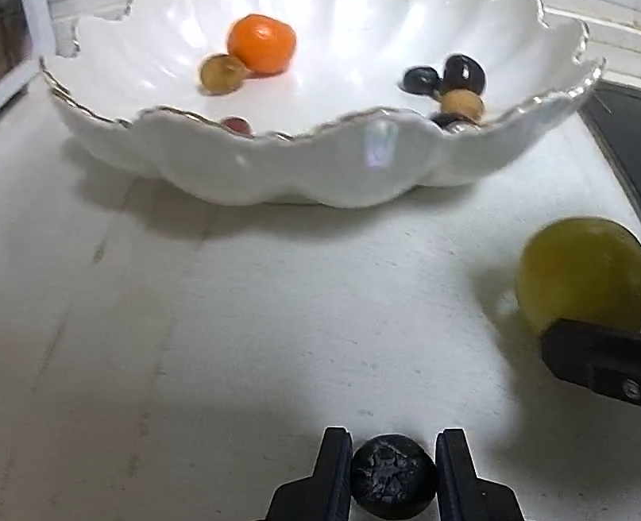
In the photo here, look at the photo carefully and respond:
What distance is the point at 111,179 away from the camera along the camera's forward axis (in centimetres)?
24.3

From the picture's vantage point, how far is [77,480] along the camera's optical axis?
13.0 centimetres

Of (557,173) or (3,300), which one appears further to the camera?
(557,173)

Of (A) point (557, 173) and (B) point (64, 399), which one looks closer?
(B) point (64, 399)

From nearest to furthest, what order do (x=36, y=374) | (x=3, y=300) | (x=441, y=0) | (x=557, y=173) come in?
1. (x=36, y=374)
2. (x=3, y=300)
3. (x=557, y=173)
4. (x=441, y=0)

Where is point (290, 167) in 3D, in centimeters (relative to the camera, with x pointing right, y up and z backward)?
(-1.0, 2.9, -15.2)

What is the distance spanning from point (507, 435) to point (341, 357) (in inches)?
2.35

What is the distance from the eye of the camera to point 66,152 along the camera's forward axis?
27.2cm

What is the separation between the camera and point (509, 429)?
137mm

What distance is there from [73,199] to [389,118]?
182mm

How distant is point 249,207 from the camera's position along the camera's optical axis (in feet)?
0.71

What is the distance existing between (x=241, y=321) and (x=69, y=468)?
8.0cm

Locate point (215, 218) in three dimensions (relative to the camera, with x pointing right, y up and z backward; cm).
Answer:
(-4.7, 1.9, -21.3)

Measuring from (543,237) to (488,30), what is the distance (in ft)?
0.67

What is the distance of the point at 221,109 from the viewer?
0.27 meters

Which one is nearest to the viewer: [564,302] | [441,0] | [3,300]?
[564,302]

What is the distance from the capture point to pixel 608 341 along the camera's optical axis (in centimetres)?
11.1

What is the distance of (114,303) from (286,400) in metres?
0.08

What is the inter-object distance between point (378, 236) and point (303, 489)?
0.13 metres

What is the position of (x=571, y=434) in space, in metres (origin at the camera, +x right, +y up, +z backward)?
(0.079, -0.055, -0.133)

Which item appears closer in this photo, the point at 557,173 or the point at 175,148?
the point at 175,148

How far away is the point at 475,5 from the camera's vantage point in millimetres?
293

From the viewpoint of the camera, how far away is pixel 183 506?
4.92 inches
